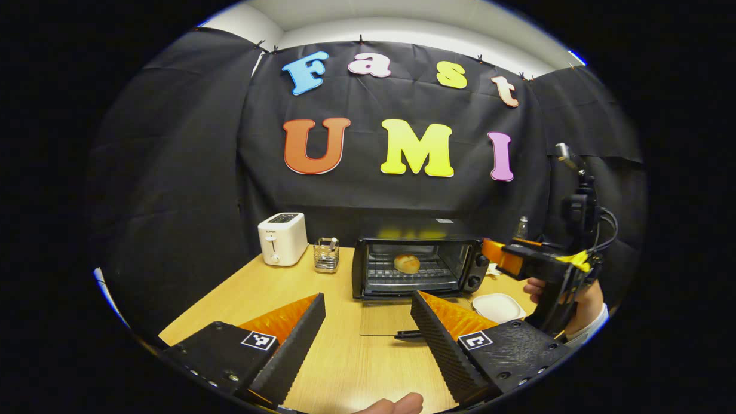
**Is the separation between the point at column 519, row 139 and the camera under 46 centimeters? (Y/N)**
N

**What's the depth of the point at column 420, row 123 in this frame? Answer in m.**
~0.800 meters

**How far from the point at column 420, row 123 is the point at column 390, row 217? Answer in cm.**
~51.8 centimeters

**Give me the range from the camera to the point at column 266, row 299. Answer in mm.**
~387 millimeters

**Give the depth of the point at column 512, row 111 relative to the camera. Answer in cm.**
~73.7 centimeters

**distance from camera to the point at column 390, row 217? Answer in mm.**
~816 millimeters

